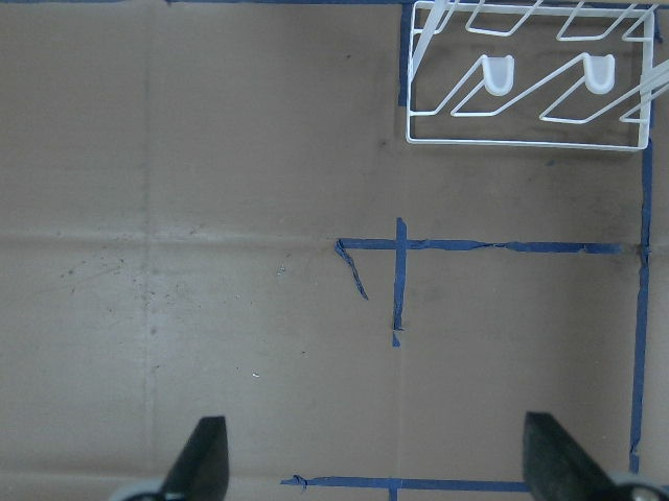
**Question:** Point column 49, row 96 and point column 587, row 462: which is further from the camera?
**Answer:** point column 49, row 96

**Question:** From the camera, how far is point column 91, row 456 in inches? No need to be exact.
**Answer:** 19

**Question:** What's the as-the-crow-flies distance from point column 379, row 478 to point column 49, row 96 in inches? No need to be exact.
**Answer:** 20

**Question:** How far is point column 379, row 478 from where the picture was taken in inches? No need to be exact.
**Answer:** 19

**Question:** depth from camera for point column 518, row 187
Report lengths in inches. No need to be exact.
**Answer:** 19

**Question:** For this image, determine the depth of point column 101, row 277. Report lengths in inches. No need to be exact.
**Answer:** 19

